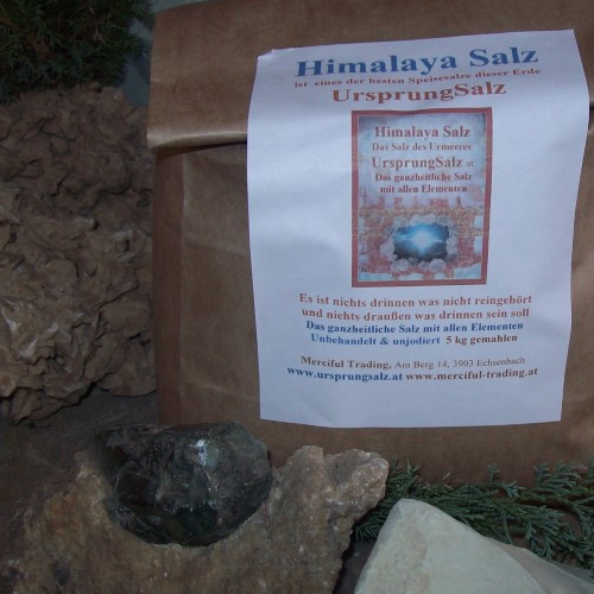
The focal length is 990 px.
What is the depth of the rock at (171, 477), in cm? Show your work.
Edges: (99, 468), (272, 468)
Physical span ~ 8.0 cm
Span in the image = 272 - 99 = 173 px
Depth = focal length * physical span / span in the image = 990 * 8.0 / 173 = 45.8 cm
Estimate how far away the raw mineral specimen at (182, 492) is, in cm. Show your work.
Edges: (101, 475), (273, 475)
Physical span ~ 7.9 cm
Span in the image = 273 - 101 = 172 px
Depth = focal length * physical span / span in the image = 990 * 7.9 / 172 = 45.5 cm
